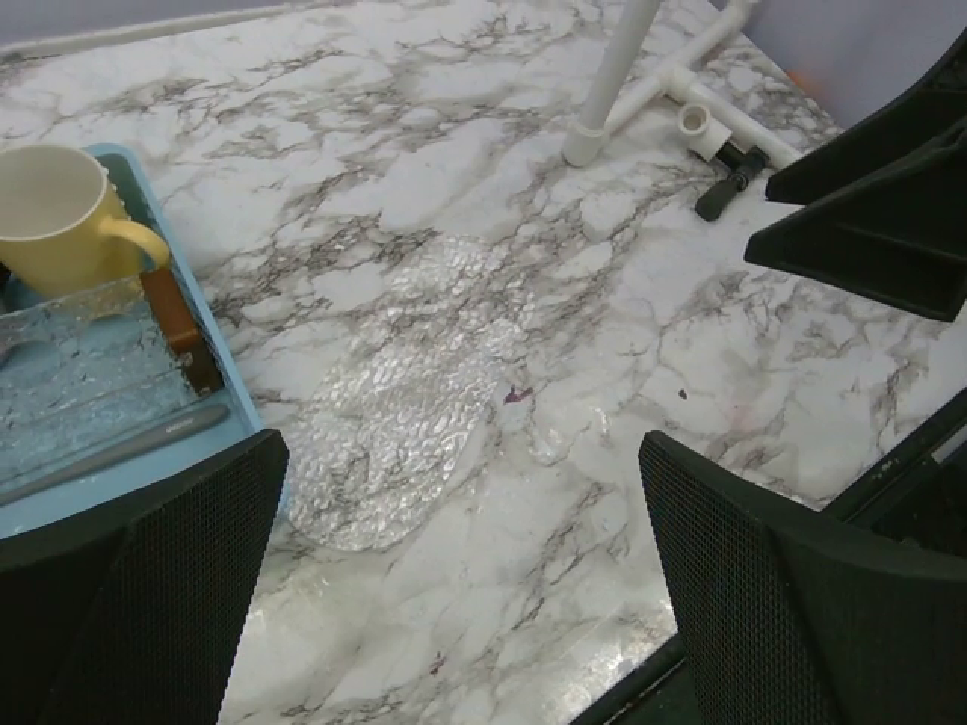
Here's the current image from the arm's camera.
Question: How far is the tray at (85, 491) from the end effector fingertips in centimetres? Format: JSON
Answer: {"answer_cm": 35.3}

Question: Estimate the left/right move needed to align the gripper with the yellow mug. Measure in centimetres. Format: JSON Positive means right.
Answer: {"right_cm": -24.6}

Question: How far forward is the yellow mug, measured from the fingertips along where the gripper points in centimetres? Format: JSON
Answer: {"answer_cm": 20.7}

